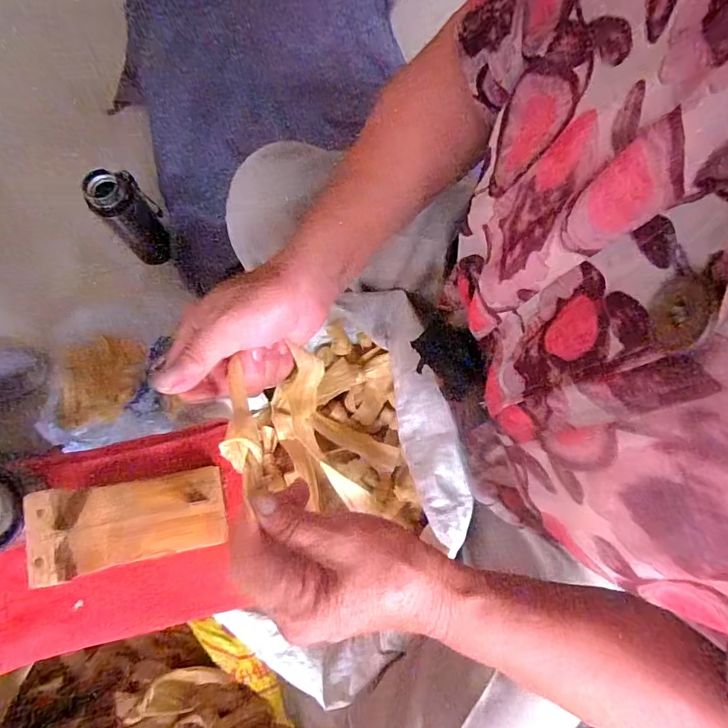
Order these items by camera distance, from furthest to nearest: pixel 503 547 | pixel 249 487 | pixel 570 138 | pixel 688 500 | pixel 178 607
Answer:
pixel 503 547 > pixel 178 607 > pixel 249 487 > pixel 570 138 > pixel 688 500

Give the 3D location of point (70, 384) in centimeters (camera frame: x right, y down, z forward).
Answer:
(-49.9, 3.5, 78.1)

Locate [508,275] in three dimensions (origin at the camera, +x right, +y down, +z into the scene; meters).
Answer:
(0.076, -0.047, 0.243)

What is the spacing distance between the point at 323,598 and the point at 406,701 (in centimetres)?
18.8

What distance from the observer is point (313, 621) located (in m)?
0.224

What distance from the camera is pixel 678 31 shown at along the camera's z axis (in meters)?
0.173

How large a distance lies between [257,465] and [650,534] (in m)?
0.198

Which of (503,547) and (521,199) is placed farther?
(503,547)

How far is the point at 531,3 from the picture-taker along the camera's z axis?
23.9cm

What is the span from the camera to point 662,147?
16.6cm

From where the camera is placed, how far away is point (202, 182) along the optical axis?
30.77 inches

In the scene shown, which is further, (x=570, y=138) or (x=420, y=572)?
(x=420, y=572)

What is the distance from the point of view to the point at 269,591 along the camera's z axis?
0.226 metres

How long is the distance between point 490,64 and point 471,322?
15.5 cm

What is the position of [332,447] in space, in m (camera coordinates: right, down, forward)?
(-0.034, 0.091, 0.500)

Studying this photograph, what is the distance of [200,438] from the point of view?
38.3 cm

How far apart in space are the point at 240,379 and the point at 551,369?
18.4cm

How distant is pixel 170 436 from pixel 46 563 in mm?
123

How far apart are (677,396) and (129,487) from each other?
0.363 metres

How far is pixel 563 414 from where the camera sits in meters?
0.223

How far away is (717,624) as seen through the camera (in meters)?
0.199

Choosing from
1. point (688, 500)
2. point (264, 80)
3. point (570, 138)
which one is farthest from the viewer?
point (264, 80)

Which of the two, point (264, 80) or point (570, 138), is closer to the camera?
point (570, 138)
